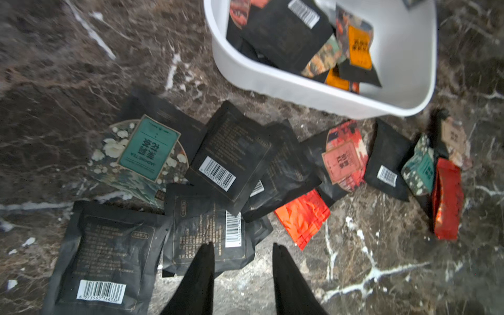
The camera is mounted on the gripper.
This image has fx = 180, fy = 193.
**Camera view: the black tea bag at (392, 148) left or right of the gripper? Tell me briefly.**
Easy: right.

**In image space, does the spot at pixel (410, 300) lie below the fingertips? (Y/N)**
Y.

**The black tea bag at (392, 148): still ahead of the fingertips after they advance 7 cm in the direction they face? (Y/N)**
Y

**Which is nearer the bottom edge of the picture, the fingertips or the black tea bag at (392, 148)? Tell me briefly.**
The fingertips are closer to the bottom edge than the black tea bag at (392, 148).

